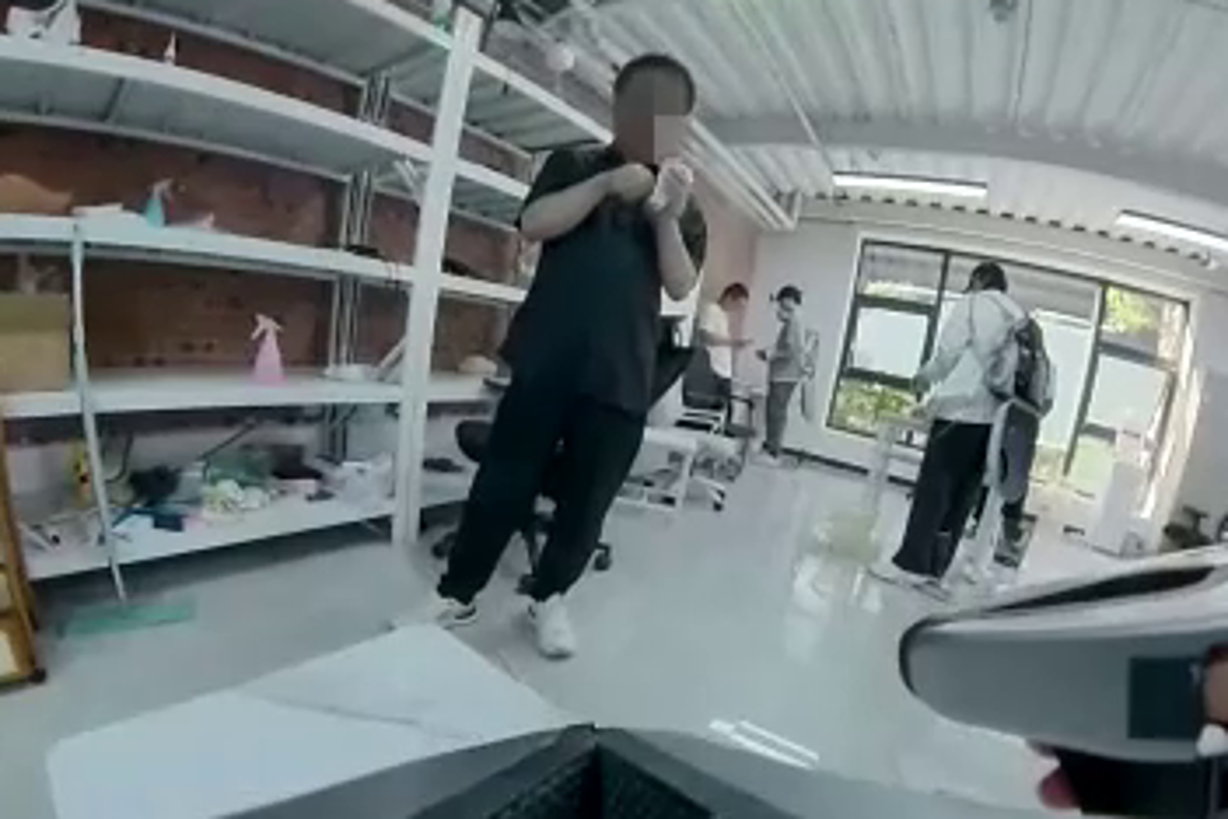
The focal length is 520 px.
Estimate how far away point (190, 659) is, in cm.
106.8
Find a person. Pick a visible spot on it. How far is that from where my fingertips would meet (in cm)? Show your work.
Where the fingertips would meet: at (624, 711), depth ≈ 11.0 cm
Person: at (593, 351), depth ≈ 121.1 cm
Forward = object depth - fingertip depth = 121.1 - 11.0 = 110.1 cm
Right of the fingertips ≈ 0.4 cm
Down from the fingertips ≈ -32.9 cm
Distance = √(forward² + right² + down²) = √(110.1² + 0.4² + (-32.9)²) = 114.9 cm
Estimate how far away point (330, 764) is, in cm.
44.4
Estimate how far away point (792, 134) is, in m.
3.549
